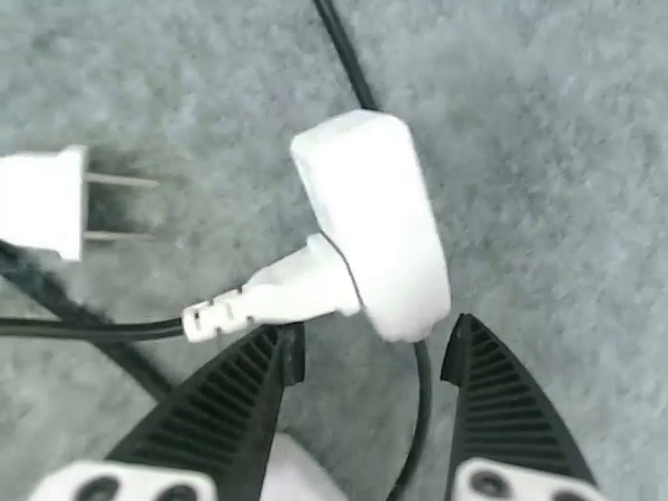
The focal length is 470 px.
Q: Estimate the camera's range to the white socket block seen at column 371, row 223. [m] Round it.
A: 0.10 m
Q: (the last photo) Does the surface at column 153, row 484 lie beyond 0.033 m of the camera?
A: Yes
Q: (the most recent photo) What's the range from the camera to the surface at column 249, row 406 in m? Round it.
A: 0.09 m
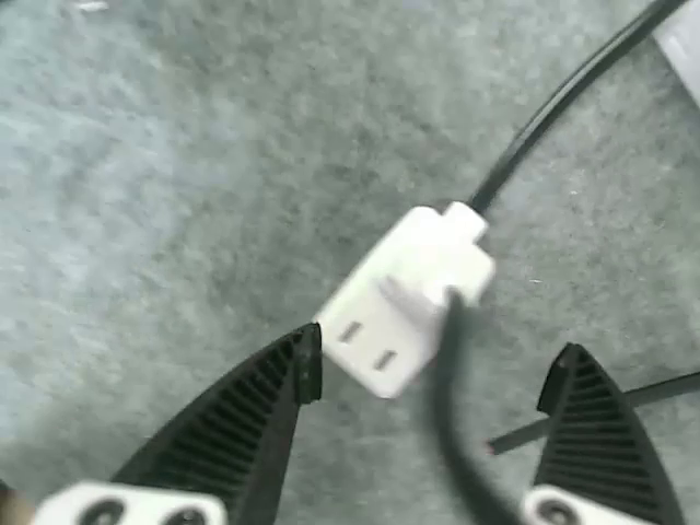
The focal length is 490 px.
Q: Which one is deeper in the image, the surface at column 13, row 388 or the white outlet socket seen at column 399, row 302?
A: The surface at column 13, row 388
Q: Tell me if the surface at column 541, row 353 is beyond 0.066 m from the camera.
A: Yes
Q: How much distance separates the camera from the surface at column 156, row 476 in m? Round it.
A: 0.08 m
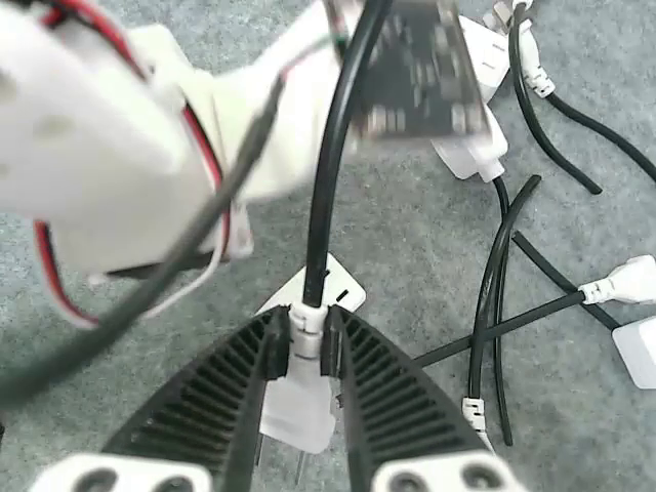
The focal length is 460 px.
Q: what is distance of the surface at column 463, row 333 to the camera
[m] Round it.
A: 0.23 m
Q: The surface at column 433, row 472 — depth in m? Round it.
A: 0.07 m
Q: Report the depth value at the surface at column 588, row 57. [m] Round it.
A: 0.26 m
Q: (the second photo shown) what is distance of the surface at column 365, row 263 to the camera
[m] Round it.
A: 0.14 m
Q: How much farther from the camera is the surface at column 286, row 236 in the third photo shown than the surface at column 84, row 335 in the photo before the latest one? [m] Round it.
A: 0.07 m
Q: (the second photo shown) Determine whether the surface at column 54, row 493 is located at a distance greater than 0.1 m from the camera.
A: Yes
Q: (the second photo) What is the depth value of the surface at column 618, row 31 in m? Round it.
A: 0.14 m
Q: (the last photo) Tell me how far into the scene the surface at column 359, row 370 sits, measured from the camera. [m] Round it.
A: 0.10 m
